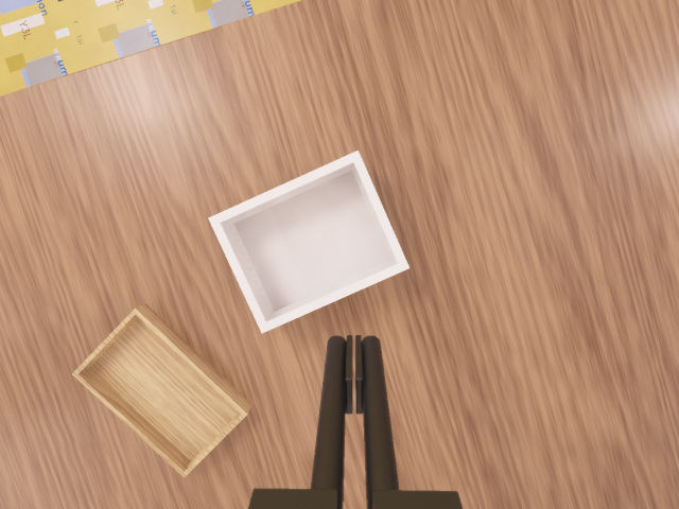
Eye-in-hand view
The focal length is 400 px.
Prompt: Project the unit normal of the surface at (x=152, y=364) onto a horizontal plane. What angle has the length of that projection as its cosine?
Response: 90 deg

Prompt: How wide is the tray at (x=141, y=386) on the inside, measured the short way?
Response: 0.060 m

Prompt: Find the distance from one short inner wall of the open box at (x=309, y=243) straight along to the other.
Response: 0.093 m

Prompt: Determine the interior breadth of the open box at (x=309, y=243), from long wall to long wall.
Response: 0.070 m

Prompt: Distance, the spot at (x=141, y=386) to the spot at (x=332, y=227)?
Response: 0.185 m

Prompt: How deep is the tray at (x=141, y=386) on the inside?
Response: 0.013 m

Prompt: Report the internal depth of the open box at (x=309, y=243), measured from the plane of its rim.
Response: 0.033 m

